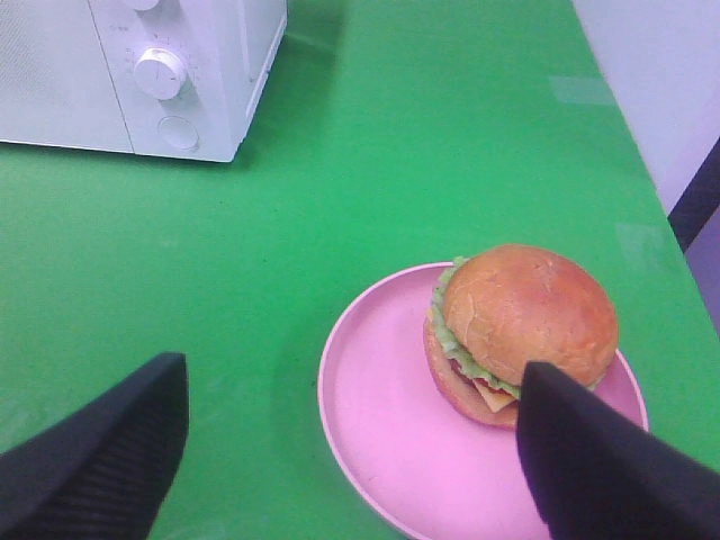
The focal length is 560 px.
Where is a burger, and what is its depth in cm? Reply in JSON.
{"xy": [511, 306], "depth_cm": 31.6}
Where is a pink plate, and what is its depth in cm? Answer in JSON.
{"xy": [439, 473], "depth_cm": 35.2}
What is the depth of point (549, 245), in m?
0.488
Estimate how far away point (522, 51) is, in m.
0.698
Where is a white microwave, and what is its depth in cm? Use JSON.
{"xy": [149, 78], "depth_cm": 43.9}
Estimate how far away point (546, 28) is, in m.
0.737
